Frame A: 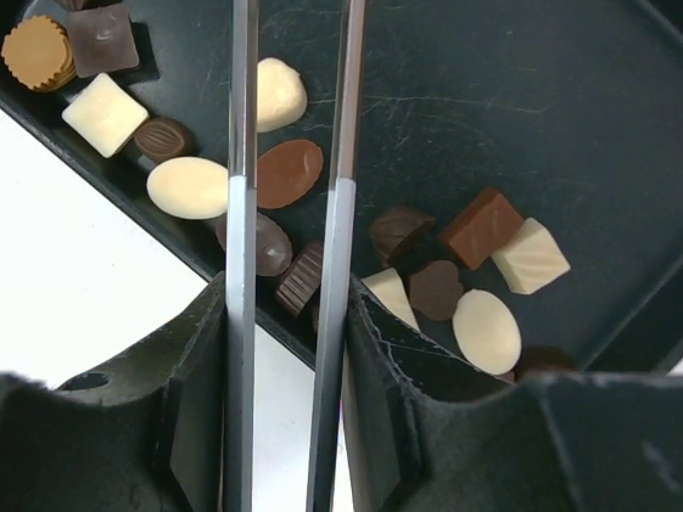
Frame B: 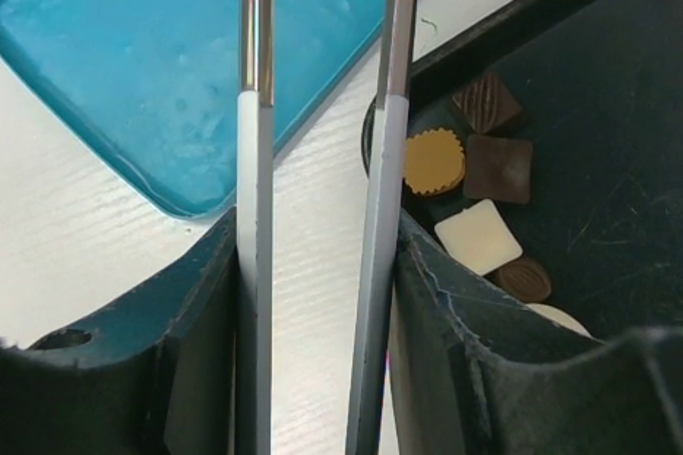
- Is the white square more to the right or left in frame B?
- Right.
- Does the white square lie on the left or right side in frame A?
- Left.
